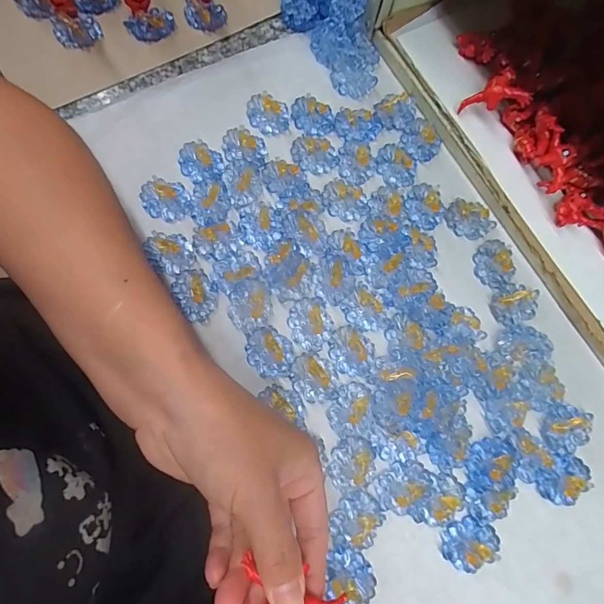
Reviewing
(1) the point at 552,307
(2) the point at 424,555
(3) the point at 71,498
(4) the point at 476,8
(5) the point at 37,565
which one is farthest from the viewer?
(4) the point at 476,8

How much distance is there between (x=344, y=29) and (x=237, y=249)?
0.664 feet

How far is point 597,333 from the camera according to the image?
0.910 ft

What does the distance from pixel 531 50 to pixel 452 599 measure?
0.392 metres

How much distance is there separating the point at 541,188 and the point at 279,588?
12.29 inches

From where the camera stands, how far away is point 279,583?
0.163 m

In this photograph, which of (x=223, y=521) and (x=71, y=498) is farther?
(x=71, y=498)

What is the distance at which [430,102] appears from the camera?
0.314 m

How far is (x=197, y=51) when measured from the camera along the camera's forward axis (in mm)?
316

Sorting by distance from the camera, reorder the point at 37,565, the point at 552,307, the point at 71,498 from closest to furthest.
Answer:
the point at 37,565, the point at 71,498, the point at 552,307

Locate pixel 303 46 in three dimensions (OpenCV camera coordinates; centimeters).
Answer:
(0.1, -21.4, 32.6)

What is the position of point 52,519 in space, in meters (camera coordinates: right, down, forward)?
(-0.133, 0.116, 0.207)

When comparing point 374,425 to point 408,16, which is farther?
point 408,16

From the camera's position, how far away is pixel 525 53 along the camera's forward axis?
29.5 cm

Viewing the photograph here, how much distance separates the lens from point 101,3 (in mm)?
316

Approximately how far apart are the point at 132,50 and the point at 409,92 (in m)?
0.228

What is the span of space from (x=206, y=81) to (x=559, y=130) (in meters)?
0.264

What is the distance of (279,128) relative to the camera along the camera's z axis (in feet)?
1.026

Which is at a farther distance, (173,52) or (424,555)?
(173,52)

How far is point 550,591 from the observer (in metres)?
0.252

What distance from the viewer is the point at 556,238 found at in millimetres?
294

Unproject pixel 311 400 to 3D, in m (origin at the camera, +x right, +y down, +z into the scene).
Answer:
(0.006, 0.068, 0.269)

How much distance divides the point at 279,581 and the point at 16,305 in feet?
0.982
